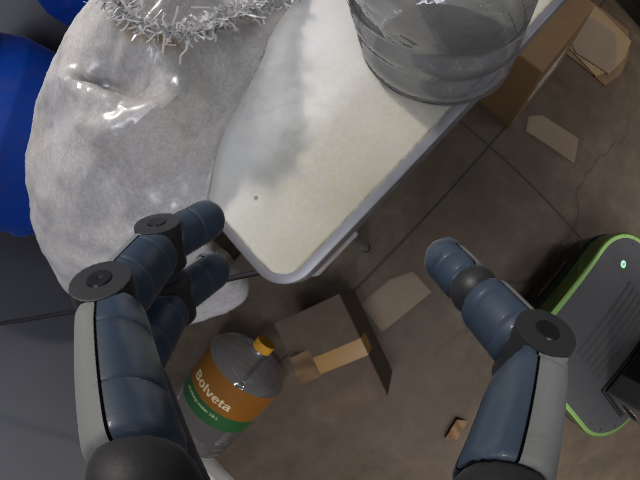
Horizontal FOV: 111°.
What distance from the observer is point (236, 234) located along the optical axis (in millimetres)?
380

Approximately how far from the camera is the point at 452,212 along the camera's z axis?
97.3 cm

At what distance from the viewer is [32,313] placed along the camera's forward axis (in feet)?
3.101

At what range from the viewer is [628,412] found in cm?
47.9

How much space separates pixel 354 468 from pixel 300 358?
55.8cm

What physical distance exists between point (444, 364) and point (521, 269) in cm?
38.6

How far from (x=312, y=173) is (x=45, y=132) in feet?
1.425

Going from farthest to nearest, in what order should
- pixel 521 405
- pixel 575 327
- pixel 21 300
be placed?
pixel 21 300 → pixel 575 327 → pixel 521 405

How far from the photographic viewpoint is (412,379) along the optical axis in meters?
0.962

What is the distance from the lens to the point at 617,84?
809 millimetres

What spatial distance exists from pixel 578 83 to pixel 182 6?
4.226 feet

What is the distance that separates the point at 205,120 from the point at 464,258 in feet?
1.112

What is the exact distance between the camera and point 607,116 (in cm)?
82.6

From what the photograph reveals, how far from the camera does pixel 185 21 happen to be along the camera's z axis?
0.243 m

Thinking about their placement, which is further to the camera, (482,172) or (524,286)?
(482,172)

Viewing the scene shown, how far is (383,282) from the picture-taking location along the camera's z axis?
1.015 m

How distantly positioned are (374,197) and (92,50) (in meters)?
0.383

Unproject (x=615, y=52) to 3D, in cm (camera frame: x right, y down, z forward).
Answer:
(120.0, -76.1, 79.3)

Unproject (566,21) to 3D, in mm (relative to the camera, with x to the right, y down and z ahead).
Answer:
(665, -589, 571)

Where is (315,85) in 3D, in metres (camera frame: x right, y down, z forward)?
(-0.005, -0.187, 0.369)

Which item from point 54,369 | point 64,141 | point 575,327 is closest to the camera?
point 64,141

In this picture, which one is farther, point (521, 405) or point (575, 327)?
point (575, 327)
